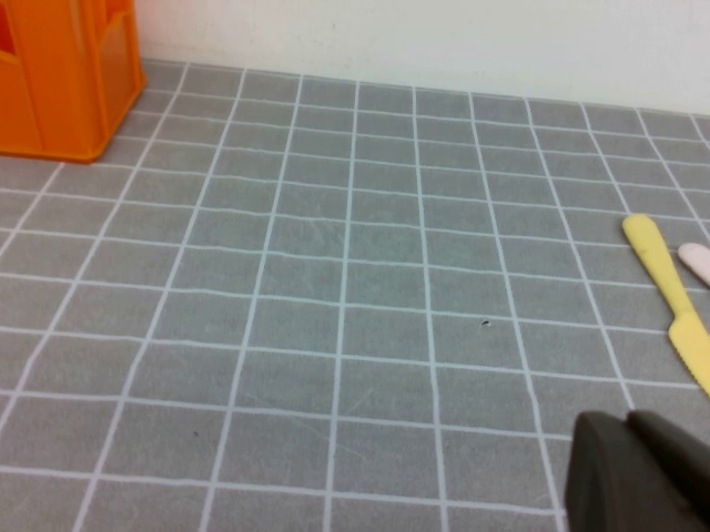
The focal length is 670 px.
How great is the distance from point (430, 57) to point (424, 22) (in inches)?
1.10

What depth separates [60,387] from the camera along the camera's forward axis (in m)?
0.308

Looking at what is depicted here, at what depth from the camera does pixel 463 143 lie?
0.494 meters

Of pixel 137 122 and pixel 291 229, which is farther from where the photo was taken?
pixel 137 122

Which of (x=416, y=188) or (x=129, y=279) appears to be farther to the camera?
(x=416, y=188)

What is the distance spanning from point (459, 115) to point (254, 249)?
222mm

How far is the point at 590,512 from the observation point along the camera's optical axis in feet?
0.332

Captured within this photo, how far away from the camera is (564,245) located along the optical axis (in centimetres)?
41.7

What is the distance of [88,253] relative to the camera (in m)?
0.374

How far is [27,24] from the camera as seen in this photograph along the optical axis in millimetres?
366

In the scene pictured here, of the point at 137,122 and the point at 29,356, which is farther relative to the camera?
the point at 137,122

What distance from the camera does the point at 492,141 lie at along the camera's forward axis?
1.639 feet

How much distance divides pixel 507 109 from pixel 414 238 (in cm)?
18.9

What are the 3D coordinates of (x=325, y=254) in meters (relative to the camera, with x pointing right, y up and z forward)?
(-0.016, 0.015, 0.391)

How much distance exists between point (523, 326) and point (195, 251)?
7.36 inches

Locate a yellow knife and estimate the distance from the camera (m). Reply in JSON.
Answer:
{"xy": [670, 299], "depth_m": 0.385}

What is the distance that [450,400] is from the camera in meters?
0.323

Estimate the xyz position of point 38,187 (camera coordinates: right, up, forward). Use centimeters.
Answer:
(-19.1, 5.6, 41.2)
